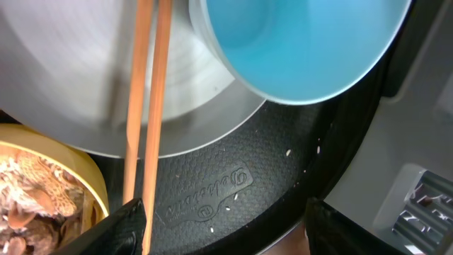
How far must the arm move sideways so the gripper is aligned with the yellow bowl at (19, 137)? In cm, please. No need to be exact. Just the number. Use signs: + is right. -10
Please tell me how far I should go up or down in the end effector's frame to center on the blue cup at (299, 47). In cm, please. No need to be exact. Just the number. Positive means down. -6
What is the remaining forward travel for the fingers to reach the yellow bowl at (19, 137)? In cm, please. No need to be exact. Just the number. 3
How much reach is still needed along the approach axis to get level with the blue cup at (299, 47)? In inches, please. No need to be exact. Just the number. 2
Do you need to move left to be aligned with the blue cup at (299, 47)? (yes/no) No
